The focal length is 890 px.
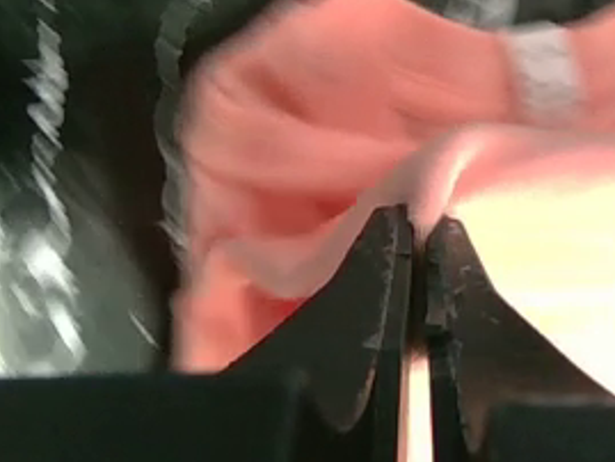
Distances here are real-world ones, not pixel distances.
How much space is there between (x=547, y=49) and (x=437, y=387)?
189mm

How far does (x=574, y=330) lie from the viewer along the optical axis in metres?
0.228

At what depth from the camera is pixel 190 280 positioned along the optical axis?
0.693 ft

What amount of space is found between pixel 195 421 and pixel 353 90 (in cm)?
18.3

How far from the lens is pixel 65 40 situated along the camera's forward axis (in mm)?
185

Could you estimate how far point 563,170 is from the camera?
195 millimetres

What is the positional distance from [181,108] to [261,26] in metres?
0.027

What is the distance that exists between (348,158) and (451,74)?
0.144 ft

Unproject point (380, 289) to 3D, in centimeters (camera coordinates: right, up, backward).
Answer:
(0.9, -0.7, -10.8)

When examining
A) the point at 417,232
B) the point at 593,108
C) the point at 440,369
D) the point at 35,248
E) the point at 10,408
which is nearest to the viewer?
the point at 10,408

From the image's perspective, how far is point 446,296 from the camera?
0.104 metres

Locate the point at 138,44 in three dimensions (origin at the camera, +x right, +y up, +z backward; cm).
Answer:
(-3.6, 4.0, -19.4)

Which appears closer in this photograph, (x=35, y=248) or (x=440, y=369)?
(x=440, y=369)

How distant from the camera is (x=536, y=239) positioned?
201 millimetres

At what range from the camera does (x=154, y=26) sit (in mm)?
195

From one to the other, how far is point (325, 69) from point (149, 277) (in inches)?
2.44

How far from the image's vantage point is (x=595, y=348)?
23.8 cm

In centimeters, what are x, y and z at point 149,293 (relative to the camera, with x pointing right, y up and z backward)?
(-3.5, -1.4, -21.1)

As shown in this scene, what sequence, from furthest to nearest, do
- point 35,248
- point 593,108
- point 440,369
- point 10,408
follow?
1. point 593,108
2. point 35,248
3. point 440,369
4. point 10,408

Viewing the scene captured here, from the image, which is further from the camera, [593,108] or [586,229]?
[593,108]

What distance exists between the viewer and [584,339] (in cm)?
23.2

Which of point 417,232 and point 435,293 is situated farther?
point 417,232

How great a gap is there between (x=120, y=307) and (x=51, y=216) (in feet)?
0.089
